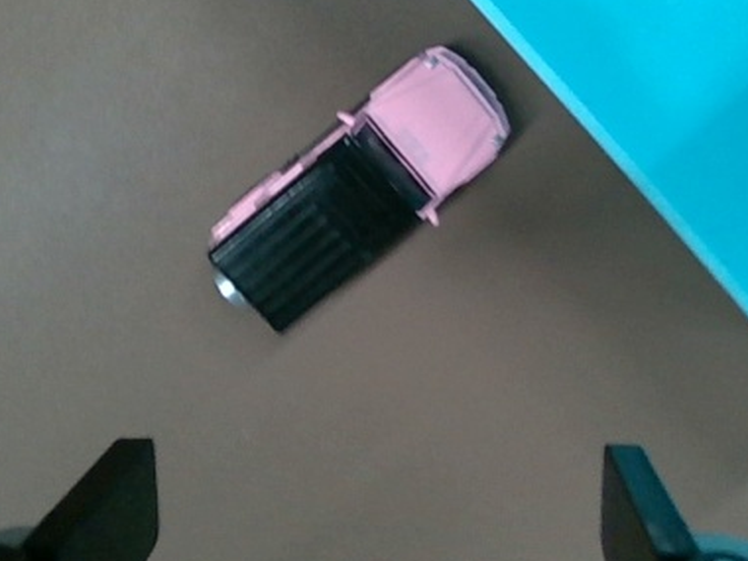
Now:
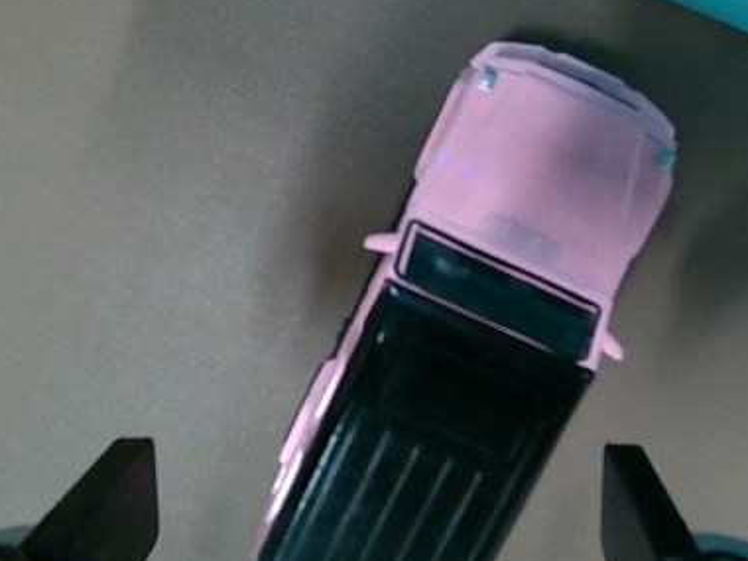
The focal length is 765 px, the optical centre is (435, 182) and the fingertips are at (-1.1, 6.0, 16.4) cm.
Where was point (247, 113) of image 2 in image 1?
[291, 21]
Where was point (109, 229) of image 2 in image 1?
[180, 46]
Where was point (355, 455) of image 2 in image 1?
[292, 210]
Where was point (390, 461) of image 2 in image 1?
[309, 220]
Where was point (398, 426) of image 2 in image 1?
[320, 204]
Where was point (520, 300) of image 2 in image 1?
[401, 173]
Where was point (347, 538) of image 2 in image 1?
[269, 252]
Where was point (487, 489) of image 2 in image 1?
[348, 252]
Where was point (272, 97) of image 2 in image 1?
[310, 19]
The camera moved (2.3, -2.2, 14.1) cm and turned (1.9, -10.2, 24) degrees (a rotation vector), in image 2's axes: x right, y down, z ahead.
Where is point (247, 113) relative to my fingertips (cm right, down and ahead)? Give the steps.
In image 1: (291, 21)
Lens distortion: small
With the camera's turn undone = (291, 21) rotated by (-1.9, 10.2, -24) degrees = (379, 93)
Shift in x = 379 - 247 = 132 px
Pixels from centre = 379 - 435 = -56 px
Depth = (focal length * move right - pixels from centre * move ahead) / shift = (765 * 2.3 - (-56) * 14.1) / 132 = (1759.5 - (-789.6)) / 132 = 2549.1 / 132 = 19.3 cm
Right of the camera = (x - centre x) * depth / focal length = (247 - 435) * 19.3 / 765 = -4.7 cm
Down from the camera = (y - centre y) * depth / focal length = (113 - 182) * 19.3 / 765 = -1.7 cm
From the fingertips = (right, down, depth) - fingertips = (-4.7, -1.7, 19.3) - (-1.1, 6.0, 16.4) = (-3.6, -7.7, 2.9) cm
If I closed now, would that point be between the fingertips? no
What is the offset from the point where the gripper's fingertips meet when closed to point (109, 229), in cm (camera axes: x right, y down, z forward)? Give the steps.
In image 1: (180, 46)
Lens distortion: small
With the camera's turn undone = (180, 46) rotated by (-1.9, 10.2, -24) degrees = (295, 159)
Shift in x = 295 - 109 = 186 px
Pixels from centre = 295 - 435 = -140 px
Depth = (focal length * move right - pixels from centre * move ahead) / shift = (765 * 2.3 - (-140) * 14.1) / 186 = (1759.5 - (-1974)) / 186 = 3733.5 / 186 = 20.1 cm
Right of the camera = (x - centre x) * depth / focal length = (109 - 435) * 20.1 / 765 = -8.6 cm
Down from the camera = (y - centre y) * depth / focal length = (229 - 182) * 20.1 / 765 = 1.2 cm
From the fingertips = (right, down, depth) - fingertips = (-8.6, 1.2, 20.1) - (-1.1, 6.0, 16.4) = (-7.5, -4.8, 3.7) cm
If I closed now, would that point be between the fingertips? no
